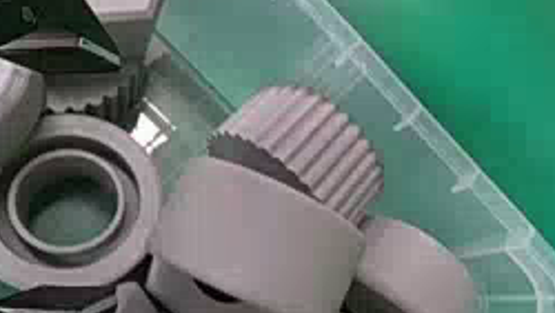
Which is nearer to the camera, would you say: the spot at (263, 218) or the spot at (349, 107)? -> The spot at (263, 218)
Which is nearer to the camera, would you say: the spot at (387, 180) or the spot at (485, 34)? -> The spot at (387, 180)
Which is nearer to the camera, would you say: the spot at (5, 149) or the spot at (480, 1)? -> The spot at (5, 149)
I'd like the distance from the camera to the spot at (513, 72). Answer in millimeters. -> 473 millimetres
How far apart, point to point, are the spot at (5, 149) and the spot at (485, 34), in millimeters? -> 429 millimetres
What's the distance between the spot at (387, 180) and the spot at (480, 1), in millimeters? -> 300 millimetres
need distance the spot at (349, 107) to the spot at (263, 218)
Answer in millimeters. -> 101 millimetres
